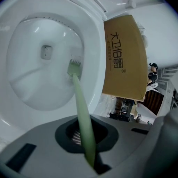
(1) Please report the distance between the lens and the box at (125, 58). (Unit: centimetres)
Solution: Close to 35.2 cm.
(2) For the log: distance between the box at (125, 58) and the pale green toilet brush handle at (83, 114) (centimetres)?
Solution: That's roughly 50.1 cm.
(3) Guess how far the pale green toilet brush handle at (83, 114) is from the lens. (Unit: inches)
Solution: 3.5 in or so.
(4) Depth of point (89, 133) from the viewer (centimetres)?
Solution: Roughly 7.1 cm from the viewpoint.
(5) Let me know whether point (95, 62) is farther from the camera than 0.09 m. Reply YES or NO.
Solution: YES
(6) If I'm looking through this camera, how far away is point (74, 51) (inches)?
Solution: Roughly 9.7 in.
